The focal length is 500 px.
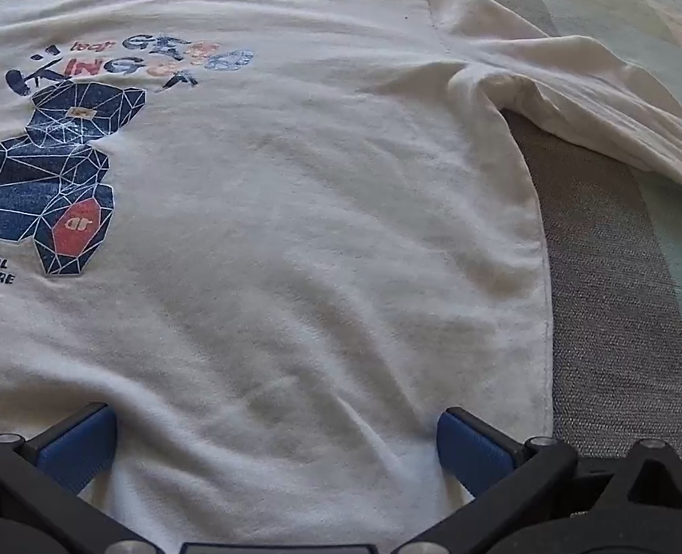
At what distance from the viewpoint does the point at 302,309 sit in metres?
0.165

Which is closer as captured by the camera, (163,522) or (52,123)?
(163,522)

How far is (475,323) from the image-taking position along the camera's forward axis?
170 mm

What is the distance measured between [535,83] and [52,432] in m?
0.254

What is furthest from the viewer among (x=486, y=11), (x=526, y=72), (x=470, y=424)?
(x=486, y=11)

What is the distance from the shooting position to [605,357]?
172 mm

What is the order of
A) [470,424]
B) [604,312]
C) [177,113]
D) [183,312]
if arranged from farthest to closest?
1. [177,113]
2. [604,312]
3. [183,312]
4. [470,424]

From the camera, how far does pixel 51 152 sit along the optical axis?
195mm

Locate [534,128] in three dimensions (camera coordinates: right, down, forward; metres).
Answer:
(0.103, -0.078, 0.241)

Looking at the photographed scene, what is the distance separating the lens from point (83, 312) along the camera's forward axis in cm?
15.5

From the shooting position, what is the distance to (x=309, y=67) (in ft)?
0.792

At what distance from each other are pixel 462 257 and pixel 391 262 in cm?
2.8

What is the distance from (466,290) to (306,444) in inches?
3.16

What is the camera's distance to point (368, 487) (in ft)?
0.447

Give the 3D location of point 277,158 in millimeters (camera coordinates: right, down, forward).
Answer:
(-26, -49, 203)

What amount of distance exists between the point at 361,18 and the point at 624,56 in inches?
8.97

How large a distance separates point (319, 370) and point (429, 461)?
0.044m

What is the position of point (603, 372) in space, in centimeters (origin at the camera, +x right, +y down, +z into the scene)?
(10.0, 3.4, 16.8)

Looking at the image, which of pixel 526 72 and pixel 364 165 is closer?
pixel 364 165

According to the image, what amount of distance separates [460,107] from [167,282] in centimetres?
15.6

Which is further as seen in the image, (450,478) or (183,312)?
(183,312)

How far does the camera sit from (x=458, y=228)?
0.632ft

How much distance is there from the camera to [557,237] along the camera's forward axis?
0.666ft
